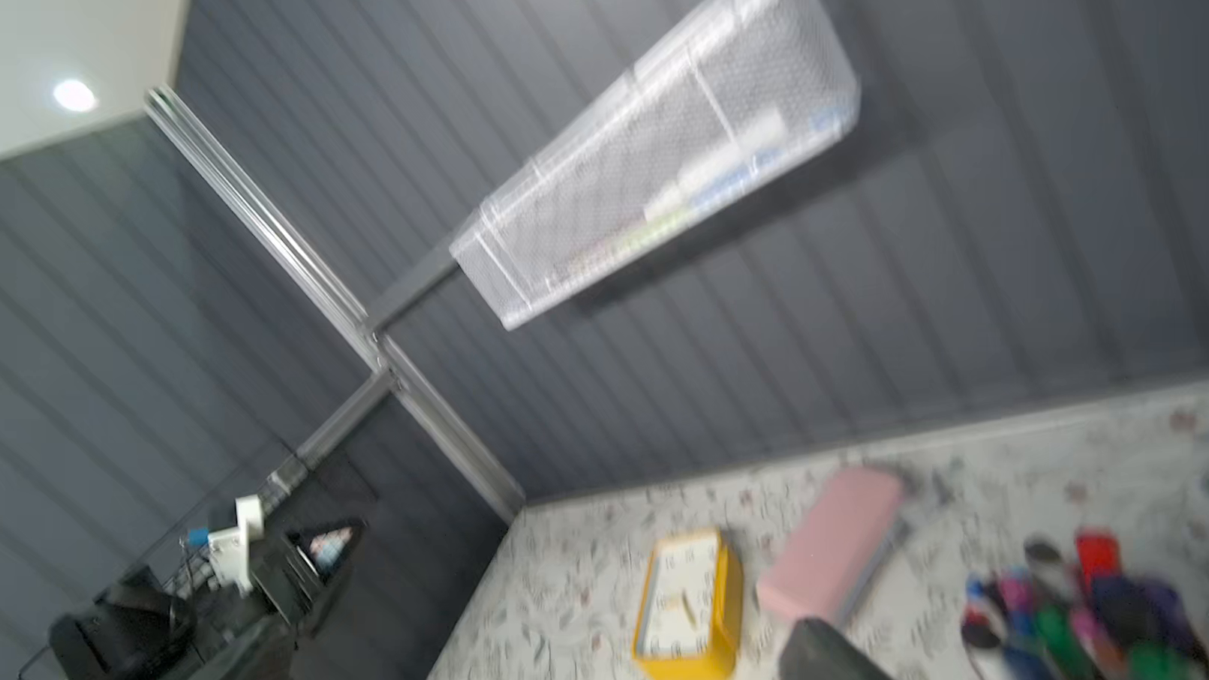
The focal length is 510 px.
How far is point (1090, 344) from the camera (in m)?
0.457
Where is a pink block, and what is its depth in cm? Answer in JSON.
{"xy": [821, 573], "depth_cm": 45.3}
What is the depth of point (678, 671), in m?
0.494
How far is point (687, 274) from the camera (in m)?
0.596
